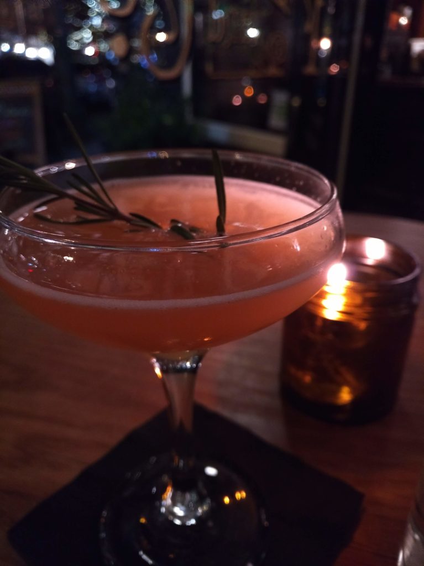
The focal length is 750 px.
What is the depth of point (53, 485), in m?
0.29
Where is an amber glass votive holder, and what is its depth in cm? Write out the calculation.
Pixel: (352, 335)
Endpoints: (319, 417), (392, 243)
Apparent size = √((392 − 319)² + (417 − 243)²) = 189 px
Real size ≈ 7.7 cm
Distance = focal length × real size ÷ apparent size = 750 × 7.7 ÷ 189 = 30.6 cm
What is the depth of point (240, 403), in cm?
32.6
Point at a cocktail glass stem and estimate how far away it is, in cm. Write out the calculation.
Pixel: (183, 468)
Endpoints: (178, 356), (187, 524)
Apparent size = √((187 − 178)² + (524 − 356)²) = 168 px
Real size ≈ 6.8 cm
Distance = focal length × real size ÷ apparent size = 750 × 6.8 ÷ 168 = 30.4 cm
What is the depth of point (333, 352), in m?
0.31
